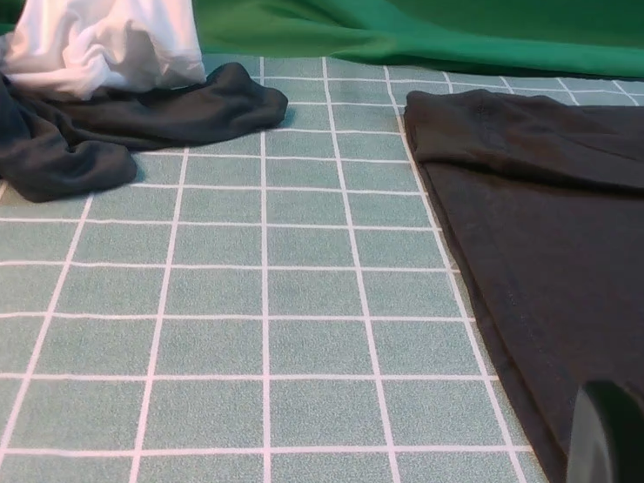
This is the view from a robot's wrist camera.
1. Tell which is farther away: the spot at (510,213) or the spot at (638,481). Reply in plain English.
For the spot at (510,213) versus the spot at (638,481), the deeper object is the spot at (510,213).
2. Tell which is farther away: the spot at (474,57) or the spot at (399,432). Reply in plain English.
For the spot at (474,57) versus the spot at (399,432), the deeper object is the spot at (474,57).
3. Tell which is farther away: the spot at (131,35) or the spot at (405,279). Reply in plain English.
For the spot at (131,35) versus the spot at (405,279), the deeper object is the spot at (131,35).
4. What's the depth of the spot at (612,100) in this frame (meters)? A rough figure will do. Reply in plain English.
The range from the camera to the spot at (612,100) is 0.60 metres.
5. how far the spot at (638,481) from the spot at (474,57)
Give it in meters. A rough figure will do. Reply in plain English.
The distance separating the spot at (638,481) and the spot at (474,57) is roughly 0.57 metres.
